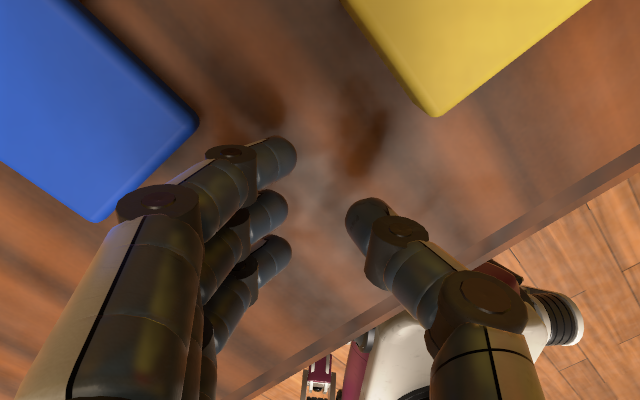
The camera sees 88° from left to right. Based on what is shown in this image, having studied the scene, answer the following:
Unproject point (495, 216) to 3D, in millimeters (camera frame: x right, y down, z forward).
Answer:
(88, 8, 169)

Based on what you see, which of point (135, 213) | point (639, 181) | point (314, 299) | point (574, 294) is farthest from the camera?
point (574, 294)

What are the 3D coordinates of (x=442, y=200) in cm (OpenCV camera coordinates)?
(6.0, 0.0, 16.3)

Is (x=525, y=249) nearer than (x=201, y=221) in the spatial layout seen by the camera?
No

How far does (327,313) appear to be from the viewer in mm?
197

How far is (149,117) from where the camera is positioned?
0.124 m

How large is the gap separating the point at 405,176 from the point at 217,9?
0.102m

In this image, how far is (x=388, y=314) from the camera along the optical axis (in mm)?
199

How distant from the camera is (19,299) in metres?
0.182

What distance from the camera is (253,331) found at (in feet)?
0.661

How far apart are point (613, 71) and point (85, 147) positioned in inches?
8.37

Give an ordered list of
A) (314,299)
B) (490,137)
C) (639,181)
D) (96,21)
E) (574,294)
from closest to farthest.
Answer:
1. (96,21)
2. (490,137)
3. (314,299)
4. (639,181)
5. (574,294)

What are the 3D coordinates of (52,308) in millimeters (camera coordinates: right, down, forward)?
(-149, 60, 186)

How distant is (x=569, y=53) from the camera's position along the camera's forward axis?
13.3 centimetres

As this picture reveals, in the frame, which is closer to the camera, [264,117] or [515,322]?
[515,322]

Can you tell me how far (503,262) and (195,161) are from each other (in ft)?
4.065

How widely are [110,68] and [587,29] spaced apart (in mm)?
177

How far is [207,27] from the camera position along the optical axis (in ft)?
0.404

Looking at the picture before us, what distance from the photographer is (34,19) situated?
108 mm

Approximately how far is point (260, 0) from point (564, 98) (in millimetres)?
129

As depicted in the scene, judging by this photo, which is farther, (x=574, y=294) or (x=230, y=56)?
(x=574, y=294)

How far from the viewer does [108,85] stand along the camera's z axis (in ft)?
0.388

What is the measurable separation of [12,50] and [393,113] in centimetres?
13.7
